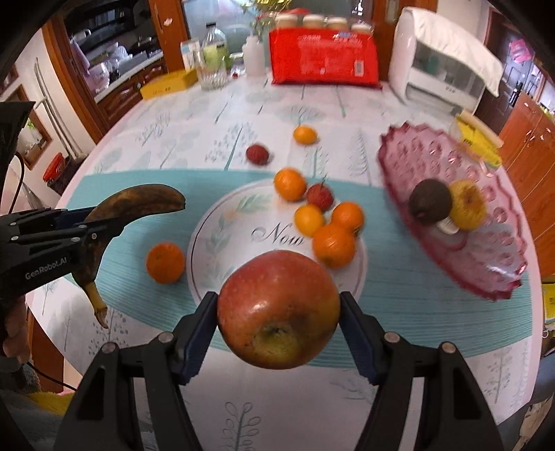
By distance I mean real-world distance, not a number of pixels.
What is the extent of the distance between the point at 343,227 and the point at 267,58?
1.891 ft

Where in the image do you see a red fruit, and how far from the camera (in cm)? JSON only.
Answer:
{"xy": [257, 153], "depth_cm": 27.1}

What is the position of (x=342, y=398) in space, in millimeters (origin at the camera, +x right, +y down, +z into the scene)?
(62, 155, 155)

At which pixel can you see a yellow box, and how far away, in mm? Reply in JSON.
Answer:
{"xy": [168, 83], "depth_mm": 448}

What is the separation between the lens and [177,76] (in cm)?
44.8

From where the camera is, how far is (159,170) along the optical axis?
0.997 ft

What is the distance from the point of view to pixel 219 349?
0.18 m

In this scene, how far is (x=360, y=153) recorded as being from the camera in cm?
30.0

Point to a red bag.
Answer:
(324, 56)

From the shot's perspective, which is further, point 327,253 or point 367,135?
point 367,135

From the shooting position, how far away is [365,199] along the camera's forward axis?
258 millimetres

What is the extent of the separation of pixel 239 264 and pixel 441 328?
0.816ft

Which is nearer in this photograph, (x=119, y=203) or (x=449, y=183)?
(x=119, y=203)

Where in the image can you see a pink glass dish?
(493,264)

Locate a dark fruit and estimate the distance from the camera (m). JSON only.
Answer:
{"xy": [430, 201], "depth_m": 0.189}

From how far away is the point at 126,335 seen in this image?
0.19m

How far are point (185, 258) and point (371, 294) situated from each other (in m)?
0.21

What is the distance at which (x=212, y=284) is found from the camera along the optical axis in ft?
0.70

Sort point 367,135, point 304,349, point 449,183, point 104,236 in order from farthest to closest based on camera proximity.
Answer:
point 367,135, point 449,183, point 104,236, point 304,349

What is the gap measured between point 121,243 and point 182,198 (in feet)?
0.50

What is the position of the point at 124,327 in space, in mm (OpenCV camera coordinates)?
(-186, 108, 190)

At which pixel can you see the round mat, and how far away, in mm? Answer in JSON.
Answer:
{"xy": [222, 243], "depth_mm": 237}

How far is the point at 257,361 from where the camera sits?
91mm
